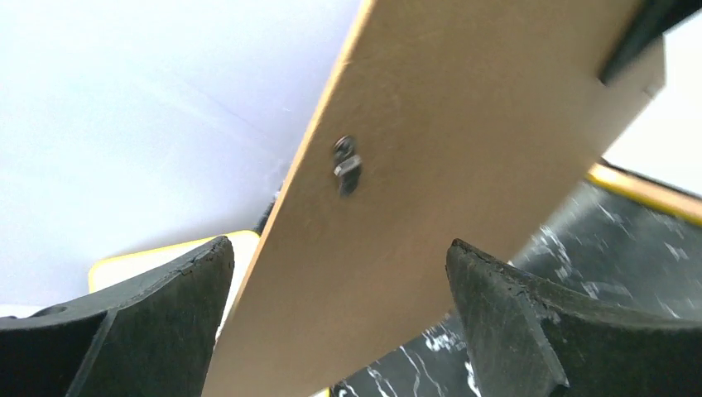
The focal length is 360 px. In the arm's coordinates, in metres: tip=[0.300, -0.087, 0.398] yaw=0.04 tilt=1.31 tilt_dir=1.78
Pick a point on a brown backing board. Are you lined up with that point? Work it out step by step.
Brown backing board: at (473, 105)
Where the gripper would land if lowered vertically: (338, 244)
Gap right in the picture ≈ 0.060 m
Gap up in the picture ≈ 0.050 m
Picture right, in the arm's axes = (cos(yaw), sin(yaw)) = (cos(0.04), sin(0.04)) = (0.999, 0.040)
Picture up, in the arm's axes = (-sin(yaw), cos(yaw)) = (-0.040, 0.999)
Move = gap right × picture right + gap up × picture up = 0.060 × (0.999, 0.040) + 0.050 × (-0.040, 0.999) = (0.058, 0.052) m
Goal = tip + move = (0.300, -0.087) + (0.058, 0.052) = (0.358, -0.035) m
Distance to move = √(0.058² + 0.052²) = 0.078 m
Lined up (within 0.02 m)? 0.078 ≥ 0.02, so no
